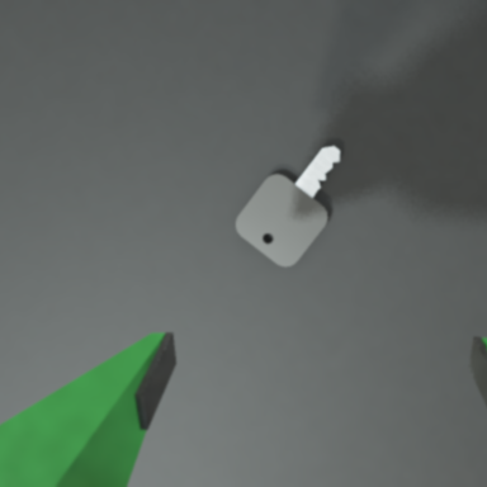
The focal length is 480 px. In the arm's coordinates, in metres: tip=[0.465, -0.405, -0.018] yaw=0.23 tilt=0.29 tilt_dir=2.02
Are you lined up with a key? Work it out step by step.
Key: at (287, 212)
Going straight down, the gripper lands at: (329, 298)
Error right in the picture ~ -0.016 m
Error up in the picture ~ 0.033 m
Picture right, in the arm's axes = (cos(yaw), sin(yaw)) = (cos(0.23), sin(0.23)) = (0.974, 0.228)
Picture up, in the arm's axes = (-sin(yaw), cos(yaw)) = (-0.228, 0.974)
Move = error right * picture right + error up * picture up = -0.016 * (0.974, 0.228) + 0.033 * (-0.228, 0.974) = (-0.023, 0.028) m
Goal = tip + move = (0.465, -0.405) + (-0.023, 0.028) = (0.442, -0.377) m
Distance to move = sqrt((-0.023)**2 + 0.028**2) = 0.036 m
Lined up (within 0.02 m)? 0.036 >= 0.02, so no
